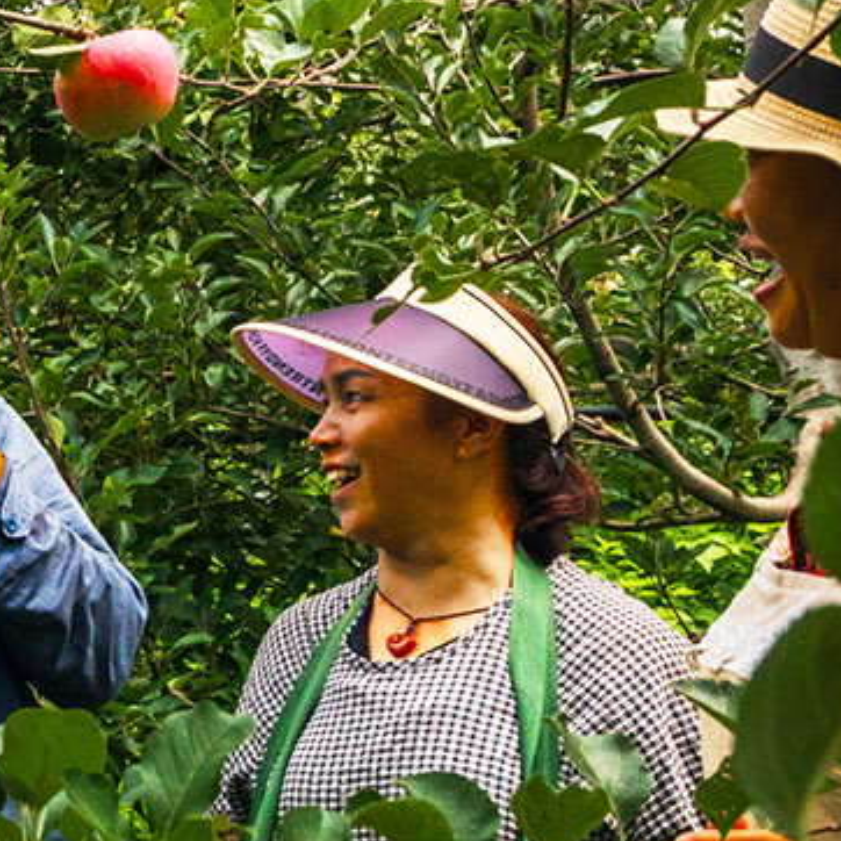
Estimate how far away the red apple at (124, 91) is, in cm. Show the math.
Endpoints: (54, 85), (180, 85)
Real size ~ 11.8 cm
Size in the image = 180 - 54 = 126 px
Focal length ~ 1620 px
Depth = focal length * real size / size in the image = 1620 * 11.8 / 126 = 151.7 cm
